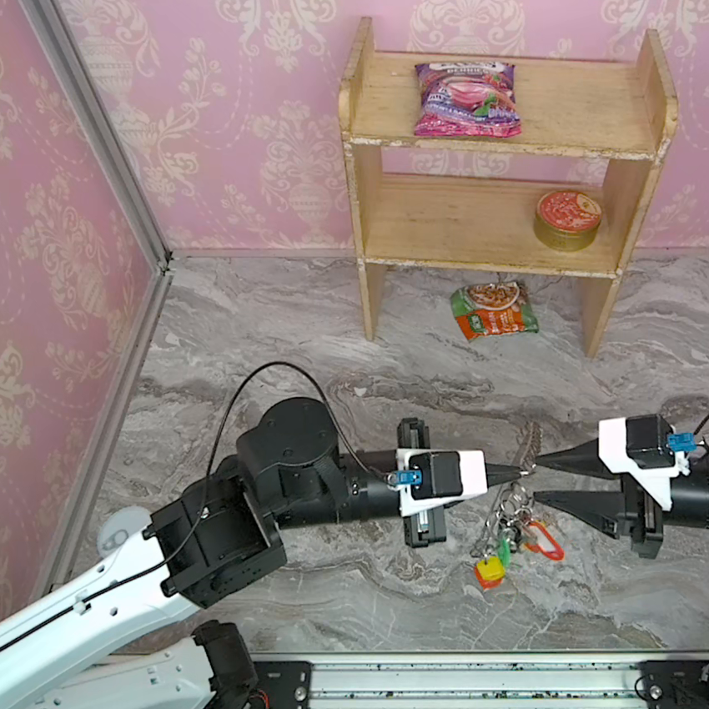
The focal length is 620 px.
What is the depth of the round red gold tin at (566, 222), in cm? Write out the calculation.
Physical size ≈ 10.3 cm
Opposite edges: (561, 253), (572, 190)
Size in pixels = √((572 - 561)² + (253 - 190)²) = 64 px
Depth = focal length · physical size / size in pixels = 620 · 10.3 / 64 = 99.8 cm
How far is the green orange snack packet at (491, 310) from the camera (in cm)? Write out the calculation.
Physical size ≈ 13.9 cm
Opposite edges: (453, 314), (529, 305)
Size in pixels = √((529 - 453)² + (314 - 305)²) = 77 px
Depth = focal length · physical size / size in pixels = 620 · 13.9 / 77 = 111.9 cm
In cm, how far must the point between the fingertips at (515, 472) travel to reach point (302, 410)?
20.1
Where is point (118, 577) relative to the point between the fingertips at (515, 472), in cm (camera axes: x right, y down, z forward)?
-29.9, 5.1, -9.4
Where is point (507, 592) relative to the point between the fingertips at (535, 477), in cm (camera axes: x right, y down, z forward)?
1.3, 23.0, 28.4
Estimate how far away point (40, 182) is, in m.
0.908
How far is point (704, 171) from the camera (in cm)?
111.1
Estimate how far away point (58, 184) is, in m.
0.952
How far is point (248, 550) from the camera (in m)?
0.456
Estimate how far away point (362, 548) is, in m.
0.865
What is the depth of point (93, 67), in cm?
97.4
